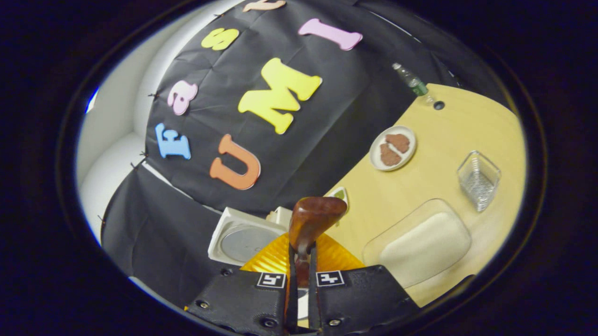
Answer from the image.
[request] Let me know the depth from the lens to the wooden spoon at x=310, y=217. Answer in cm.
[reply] 7.5 cm.
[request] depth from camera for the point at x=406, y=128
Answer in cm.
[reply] 45.5 cm.
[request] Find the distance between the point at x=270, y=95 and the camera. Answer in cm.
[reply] 63.5 cm.
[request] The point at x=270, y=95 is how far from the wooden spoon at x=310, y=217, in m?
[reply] 0.717 m.
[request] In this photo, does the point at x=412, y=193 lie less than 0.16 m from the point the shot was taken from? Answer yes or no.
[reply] No.
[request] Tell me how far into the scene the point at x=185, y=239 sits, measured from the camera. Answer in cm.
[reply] 75.5 cm.
